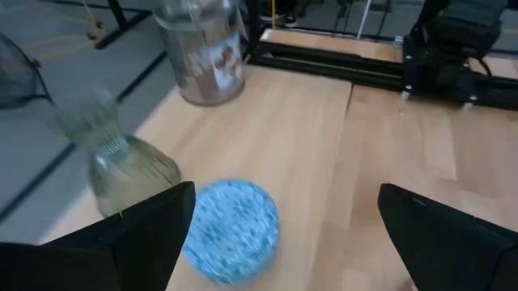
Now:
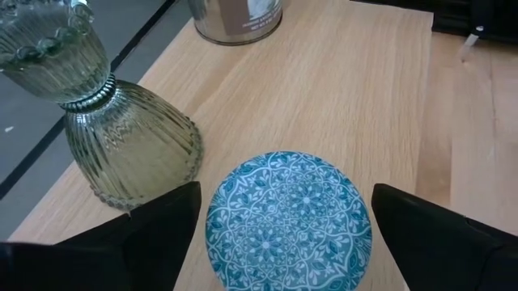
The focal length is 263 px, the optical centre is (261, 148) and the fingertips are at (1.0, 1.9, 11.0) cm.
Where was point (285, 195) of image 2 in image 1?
[229, 206]
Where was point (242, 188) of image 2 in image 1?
[202, 202]
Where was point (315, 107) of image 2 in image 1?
[263, 150]
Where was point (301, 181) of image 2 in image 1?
[239, 198]
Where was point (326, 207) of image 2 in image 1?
[252, 211]
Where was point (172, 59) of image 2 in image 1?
[162, 115]
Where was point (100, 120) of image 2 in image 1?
[114, 163]
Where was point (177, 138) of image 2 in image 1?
[164, 174]
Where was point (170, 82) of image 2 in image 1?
[161, 132]
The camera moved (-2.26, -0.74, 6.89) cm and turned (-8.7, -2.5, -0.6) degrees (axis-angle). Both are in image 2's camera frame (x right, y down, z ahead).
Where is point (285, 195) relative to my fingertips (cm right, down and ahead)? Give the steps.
Same point in image 1: (229, 206)
Lens distortion: small
Corrected for the turn = (229, 206) rotated by (8.7, 2.5, 0.6) degrees = (241, 165)
Parallax in x = 241 - 285 = -44 px
Pixels from centre = 241 - 261 = -20 px
Depth = (focal length * move right - pixels from centre * move ahead) / parallax = (263 * (-2.26) - (-20) * 6.89) / (-44) = (-594.38 - (-137.8)) / (-44) = -456.58 / (-44) = 10.4 cm
Right of the camera = (x - centre x) * depth / focal length = (285 - 261) * 10.4 / 263 = 0.9 cm
Down from the camera = (y - centre y) * depth / focal length = (195 - 148) * 10.4 / 263 = 1.9 cm
Offset = (right, down, depth) - fingertips = (0.9, 1.9, 10.4) - (1.0, 1.9, 11.0) = (-0.1, 0.0, -0.6) cm
Between the fingers? yes
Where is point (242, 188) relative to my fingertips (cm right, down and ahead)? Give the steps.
Same point in image 1: (202, 202)
Lens distortion: small
Corrected for the turn = (202, 202) rotated by (8.7, 2.5, 0.6) degrees = (215, 161)
Parallax in x = 215 - 242 = -27 px
Pixels from centre = 215 - 261 = -46 px
Depth = (focal length * move right - pixels from centre * move ahead) / parallax = (263 * (-2.26) - (-46) * 6.89) / (-27) = (-594.38 - (-316.94)) / (-27) = -277.44 / (-27) = 10.3 cm
Right of the camera = (x - centre x) * depth / focal length = (242 - 261) * 10.3 / 263 = -0.7 cm
Down from the camera = (y - centre y) * depth / focal length = (188 - 148) * 10.3 / 263 = 1.6 cm
Offset = (right, down, depth) - fingertips = (-0.7, 1.6, 10.3) - (1.0, 1.9, 11.0) = (-1.7, -0.3, -0.7) cm
Between the fingers? yes
